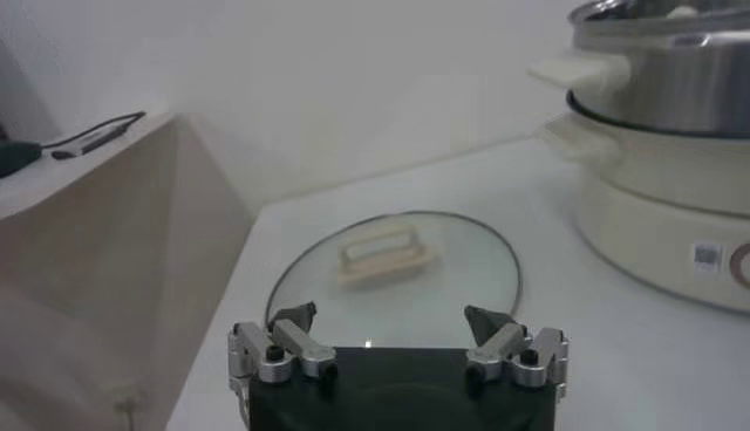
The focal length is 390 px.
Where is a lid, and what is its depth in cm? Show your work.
Position in the image: (391, 275)
Edges: (280, 279), (520, 279)
Size in the image = 520 - 280 = 240 px
Physical size ≈ 27.9 cm
Distance from the camera = focal length · physical size / size in the image = 390 · 27.9 / 240 = 45.3 cm
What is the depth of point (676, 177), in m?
0.269
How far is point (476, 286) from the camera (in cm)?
38.7
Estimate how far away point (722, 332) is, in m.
0.284
